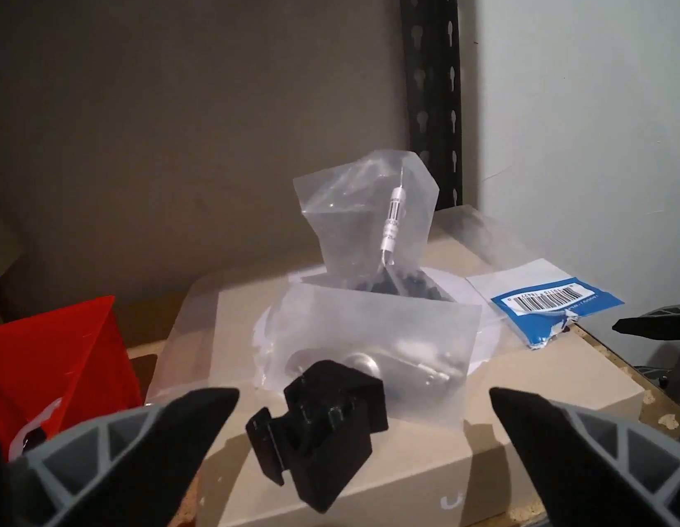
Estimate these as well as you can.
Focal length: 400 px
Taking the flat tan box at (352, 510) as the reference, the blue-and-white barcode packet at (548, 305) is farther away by 7 cm.
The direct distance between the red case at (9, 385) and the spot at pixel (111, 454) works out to 22 cm.
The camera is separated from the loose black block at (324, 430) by 13 cm.
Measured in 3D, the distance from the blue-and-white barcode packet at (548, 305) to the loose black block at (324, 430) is 14 cm.
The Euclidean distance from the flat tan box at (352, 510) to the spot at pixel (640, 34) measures 58 cm.
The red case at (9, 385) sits 22 cm from the camera.
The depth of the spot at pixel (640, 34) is 41 cm.
